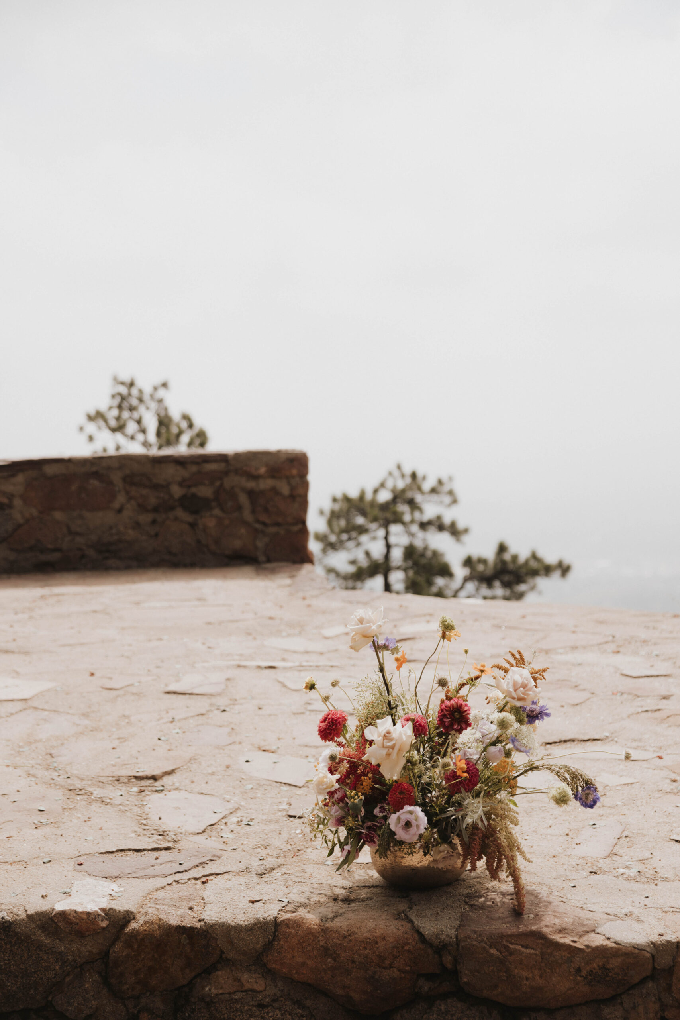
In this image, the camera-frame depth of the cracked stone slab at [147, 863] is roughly 1.8 metres.
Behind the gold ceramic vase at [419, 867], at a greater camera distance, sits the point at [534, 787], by 0.5 metres.
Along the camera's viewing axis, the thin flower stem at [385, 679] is 1.7 metres out.
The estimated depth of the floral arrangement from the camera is 1.7 metres.
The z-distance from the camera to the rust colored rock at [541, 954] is 1.5 metres.
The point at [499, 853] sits 1.6 metres from the camera.
